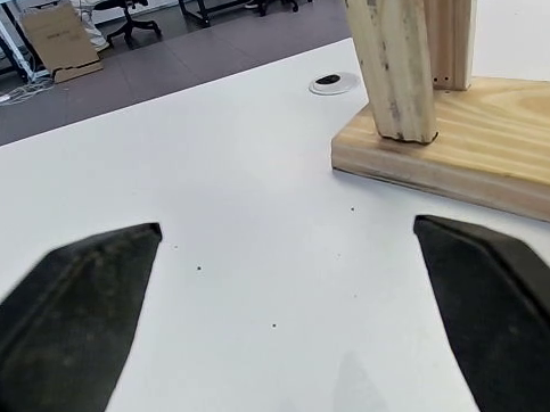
Hey, which is nearer the camera, the seat board at <501, 151> or the point at <50, 191>? Reply in plain English.
That's the seat board at <501, 151>.
Identify whichever of the point at <202, 157> and the point at <377, 56> lies farther from the camera. Reply in plain English.
Probably the point at <202, 157>.
What distance is the point at <424, 146> from the camera at? In inches, please. Reply in plain English.
It's roughly 9.3 in from the lens.
Which one is closer to the lens, the point at <265, 213> or the point at <197, 181>, in this image? Reply in plain English.
Should be the point at <265, 213>.
So how far away from us is the point at <432, 194> in this picture? In inches, please. Reply in plain English.
About 9.4 in.
